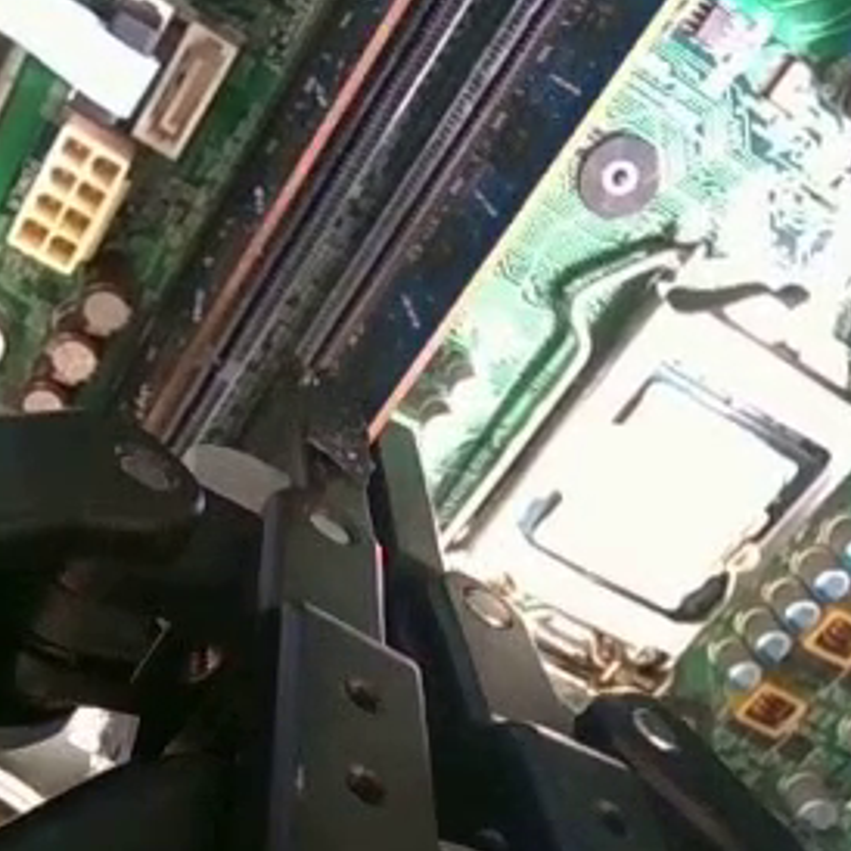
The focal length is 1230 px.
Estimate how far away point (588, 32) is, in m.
0.160
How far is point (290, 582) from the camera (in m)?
0.111
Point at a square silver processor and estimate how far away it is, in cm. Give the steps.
Location: (700, 445)
Endpoints: (548, 604), (786, 355)
Span in the image = sqrt((786 - 548)^2 + (604 - 355)^2) = 344 px
Actual span ≈ 5.5 cm
Depth = focal length * actual span / span in the image = 1230 * 5.5 / 344 = 19.7 cm
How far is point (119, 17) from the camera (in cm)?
15.1
